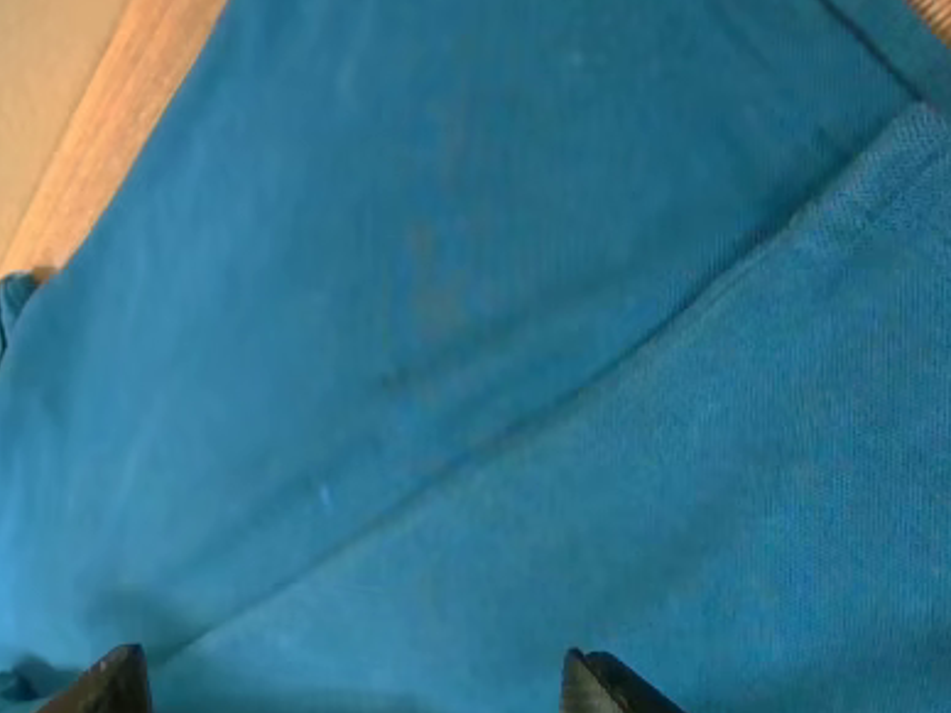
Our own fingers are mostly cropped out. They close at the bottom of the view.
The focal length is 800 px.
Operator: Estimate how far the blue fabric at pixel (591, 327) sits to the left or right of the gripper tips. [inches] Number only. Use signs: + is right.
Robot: +2.5
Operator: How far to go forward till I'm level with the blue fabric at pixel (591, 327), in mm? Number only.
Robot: 155
